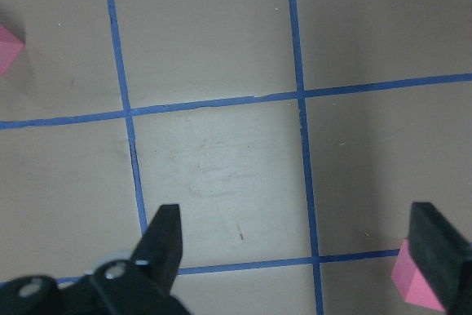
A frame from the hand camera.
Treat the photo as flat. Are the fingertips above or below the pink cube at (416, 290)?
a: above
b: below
a
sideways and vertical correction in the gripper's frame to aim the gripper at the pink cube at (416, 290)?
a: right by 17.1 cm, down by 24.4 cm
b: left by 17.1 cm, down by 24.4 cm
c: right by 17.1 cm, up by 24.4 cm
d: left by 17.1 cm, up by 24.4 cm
a
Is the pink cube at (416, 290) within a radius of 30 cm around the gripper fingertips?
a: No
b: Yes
a
